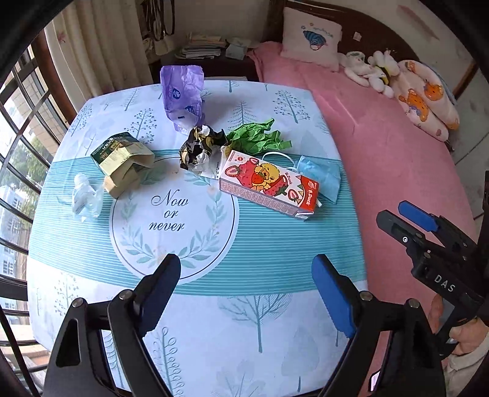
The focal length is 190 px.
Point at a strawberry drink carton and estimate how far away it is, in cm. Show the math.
Pixel: (269, 185)
Edges: (222, 168), (316, 202)
Size in pixels = sqrt((316 - 222)**2 + (202 - 168)**2) = 100 px
True size ~ 13.4 cm
Depth = focal length * true size / size in pixels = 190 * 13.4 / 100 = 25.5 cm
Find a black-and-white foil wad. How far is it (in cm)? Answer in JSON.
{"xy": [200, 148], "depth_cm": 25.3}
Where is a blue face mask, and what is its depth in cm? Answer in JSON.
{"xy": [321, 176], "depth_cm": 28.5}
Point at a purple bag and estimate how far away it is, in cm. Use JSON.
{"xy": [183, 95], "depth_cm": 29.6}
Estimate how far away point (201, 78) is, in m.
0.27
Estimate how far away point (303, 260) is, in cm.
25.1
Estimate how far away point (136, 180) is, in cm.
27.0
